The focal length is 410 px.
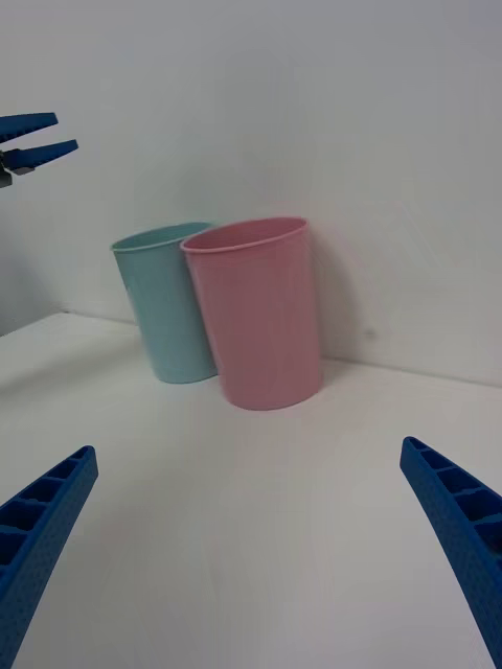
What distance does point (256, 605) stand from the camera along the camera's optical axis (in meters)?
0.312

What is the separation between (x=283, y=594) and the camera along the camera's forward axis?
31.8 centimetres

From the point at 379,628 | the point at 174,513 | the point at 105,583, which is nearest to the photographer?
the point at 379,628

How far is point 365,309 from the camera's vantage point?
0.571m

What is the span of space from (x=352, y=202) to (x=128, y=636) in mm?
498

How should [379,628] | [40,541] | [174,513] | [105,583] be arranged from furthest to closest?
[174,513], [105,583], [379,628], [40,541]

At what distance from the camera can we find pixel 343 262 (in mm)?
556

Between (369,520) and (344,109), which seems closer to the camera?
(369,520)

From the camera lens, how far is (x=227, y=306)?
48.2cm

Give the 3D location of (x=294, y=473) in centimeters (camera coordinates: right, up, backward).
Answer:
(5.0, -14.3, -43.4)

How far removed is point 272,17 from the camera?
1.545 feet

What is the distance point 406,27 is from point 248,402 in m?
0.447

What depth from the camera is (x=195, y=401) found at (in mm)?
597

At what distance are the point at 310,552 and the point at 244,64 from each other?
1.836ft

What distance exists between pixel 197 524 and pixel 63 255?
0.830m

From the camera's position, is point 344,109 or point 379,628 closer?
point 379,628

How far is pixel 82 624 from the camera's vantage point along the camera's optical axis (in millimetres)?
321

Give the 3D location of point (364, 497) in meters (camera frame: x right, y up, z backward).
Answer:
(0.111, -0.151, -0.387)

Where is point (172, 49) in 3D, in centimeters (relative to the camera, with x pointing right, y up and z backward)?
(-10.4, 40.2, -56.6)

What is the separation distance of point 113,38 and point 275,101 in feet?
0.997

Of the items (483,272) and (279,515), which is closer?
(279,515)

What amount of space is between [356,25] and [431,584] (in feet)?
1.729

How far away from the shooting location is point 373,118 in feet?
1.494
